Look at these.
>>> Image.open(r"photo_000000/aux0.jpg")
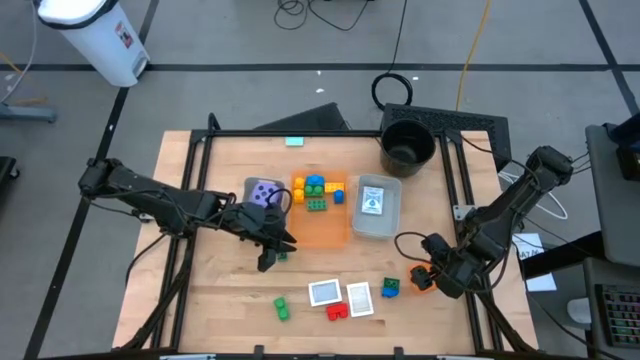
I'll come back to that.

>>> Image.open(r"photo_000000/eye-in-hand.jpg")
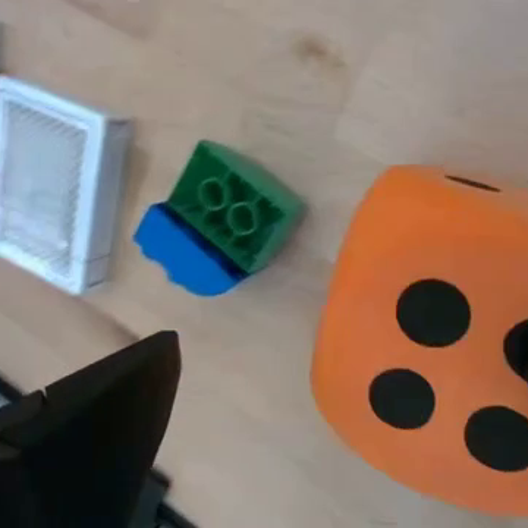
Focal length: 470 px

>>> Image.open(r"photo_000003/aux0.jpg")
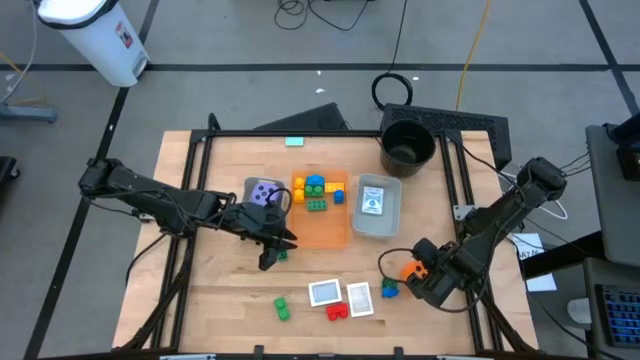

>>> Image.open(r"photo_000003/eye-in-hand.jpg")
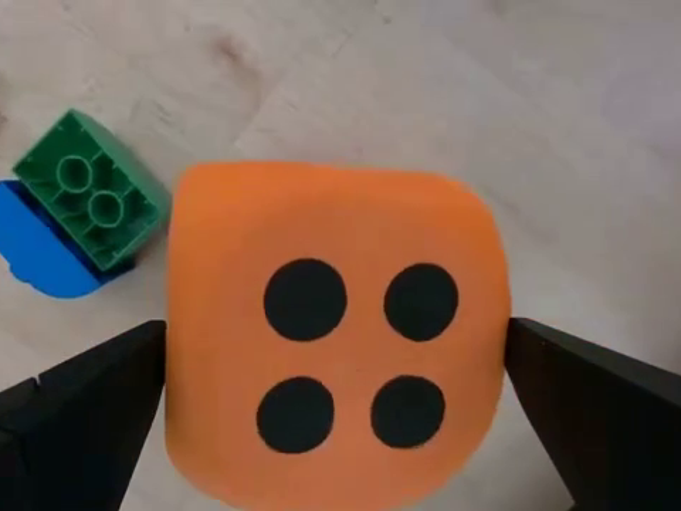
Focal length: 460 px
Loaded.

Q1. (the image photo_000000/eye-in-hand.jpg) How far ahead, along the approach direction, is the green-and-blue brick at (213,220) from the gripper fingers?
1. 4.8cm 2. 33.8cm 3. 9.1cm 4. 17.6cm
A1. 3.

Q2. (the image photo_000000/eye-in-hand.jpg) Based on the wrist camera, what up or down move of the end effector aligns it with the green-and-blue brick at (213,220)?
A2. up 0.5cm

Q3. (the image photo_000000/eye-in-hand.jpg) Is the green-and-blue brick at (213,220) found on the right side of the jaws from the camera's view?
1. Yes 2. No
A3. 2.

